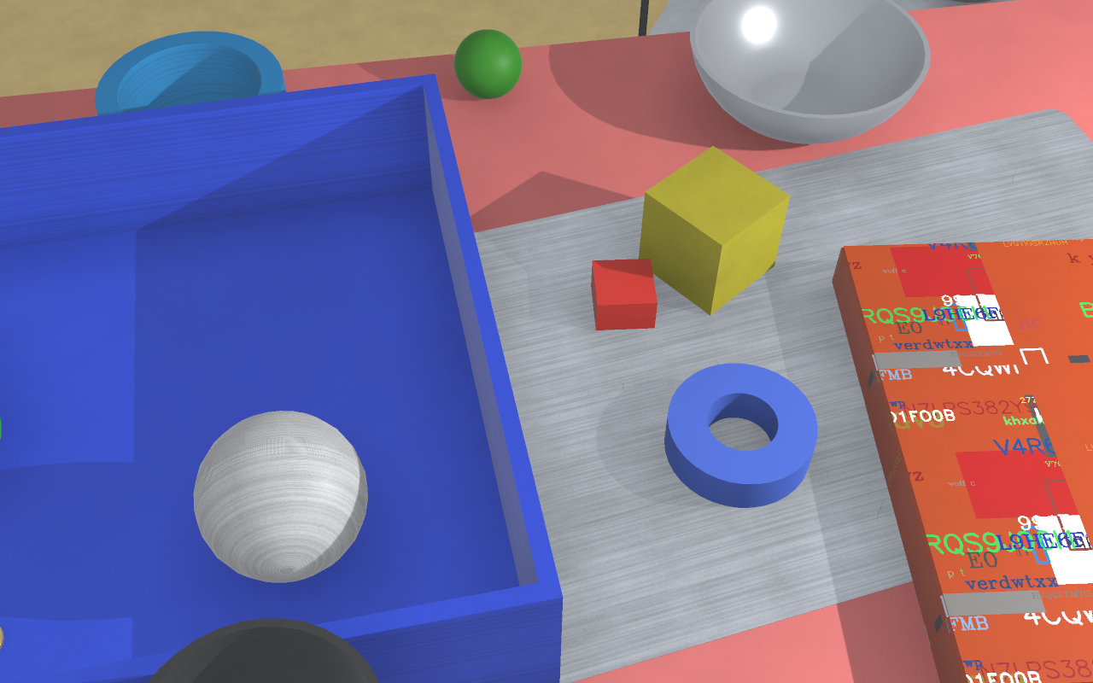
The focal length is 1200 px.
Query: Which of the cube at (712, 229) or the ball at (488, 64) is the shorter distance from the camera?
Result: cube
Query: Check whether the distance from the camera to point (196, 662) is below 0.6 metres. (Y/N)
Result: Y
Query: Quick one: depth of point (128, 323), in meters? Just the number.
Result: 0.596
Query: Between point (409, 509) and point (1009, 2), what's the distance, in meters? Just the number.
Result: 0.531
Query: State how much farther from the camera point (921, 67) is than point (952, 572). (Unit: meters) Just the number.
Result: 0.183
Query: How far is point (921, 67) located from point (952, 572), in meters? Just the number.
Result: 0.309
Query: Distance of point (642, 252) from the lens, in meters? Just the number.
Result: 0.620
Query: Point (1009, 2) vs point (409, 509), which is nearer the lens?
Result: point (409, 509)
